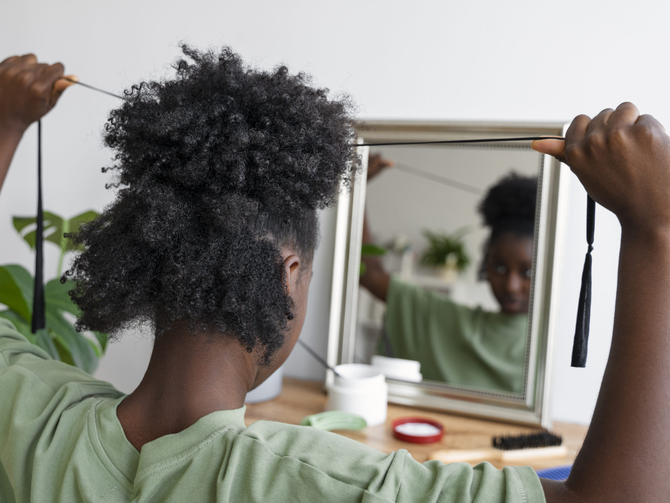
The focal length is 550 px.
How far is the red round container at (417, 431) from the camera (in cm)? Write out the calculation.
Opposite edges: (392, 430), (443, 430)
Actual size across the line of sight ~ 9.5 cm
Size in pixels = 443 - 392 = 51 px
Distance from the camera = focal length * actual size / size in pixels = 550 * 9.5 / 51 = 102.5 cm
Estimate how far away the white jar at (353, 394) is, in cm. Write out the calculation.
Opposite edges: (368, 364), (368, 426)
Actual size across the line of sight ~ 11.9 cm
Size in pixels = 426 - 364 = 62 px
Distance from the camera = focal length * actual size / size in pixels = 550 * 11.9 / 62 = 105.6 cm
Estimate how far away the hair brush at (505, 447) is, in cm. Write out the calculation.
Opposite edges: (428, 457), (565, 447)
Actual size across the line of sight ~ 24.2 cm
Size in pixels = sqrt((565 - 428)**2 + (457 - 447)**2) = 137 px
Distance from the camera = focal length * actual size / size in pixels = 550 * 24.2 / 137 = 97.2 cm
